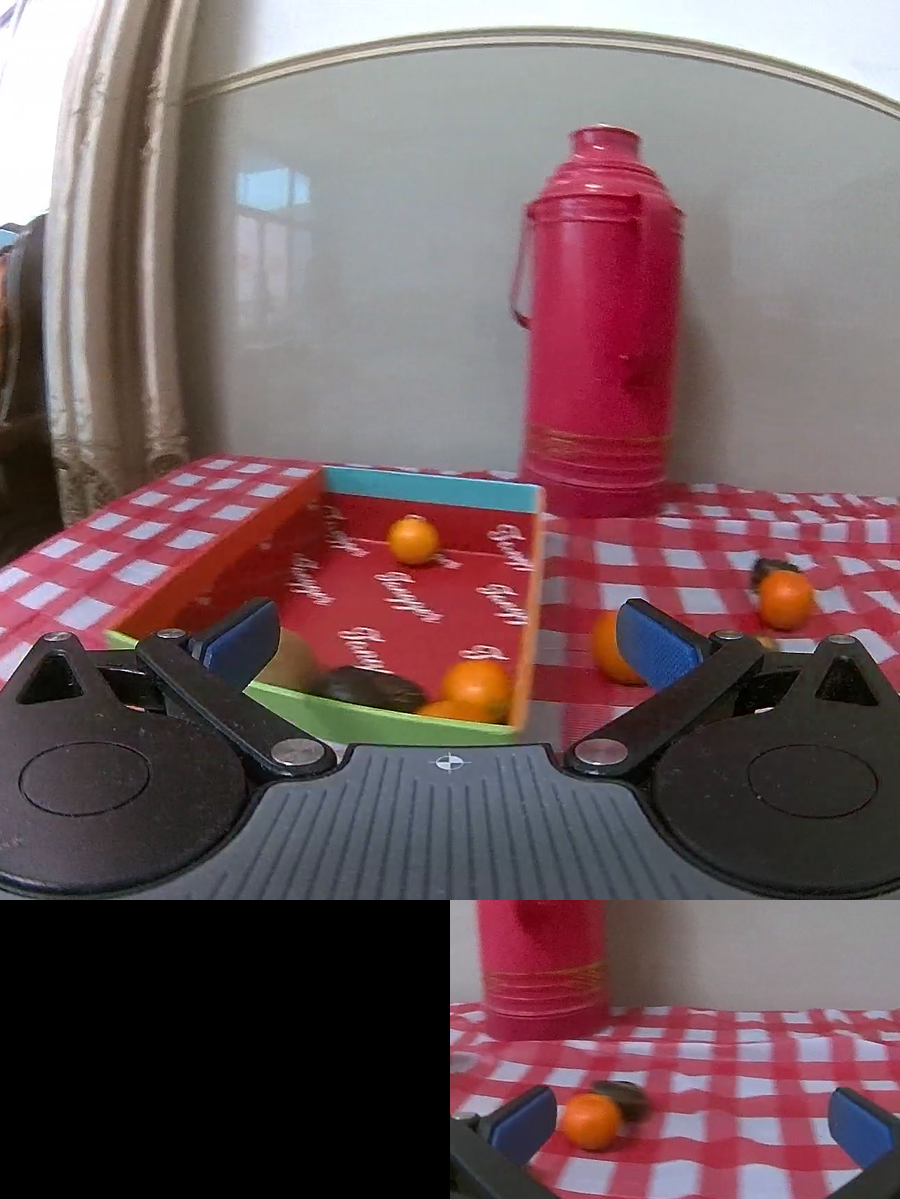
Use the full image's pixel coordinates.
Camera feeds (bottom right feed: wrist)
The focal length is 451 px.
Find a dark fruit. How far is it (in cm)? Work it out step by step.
Pixel: (623, 1096)
Edge pixels: (607, 1079), (645, 1117)
Apparent size = √((645 − 607)² + (1117 − 1079)²) = 54 px
Real size ≈ 4.0 cm
Distance = focal length × real size / apparent size = 451 × 4.0 / 54 = 33.4 cm
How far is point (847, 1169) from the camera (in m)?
0.263
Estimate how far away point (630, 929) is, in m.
0.567
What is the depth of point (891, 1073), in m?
0.384
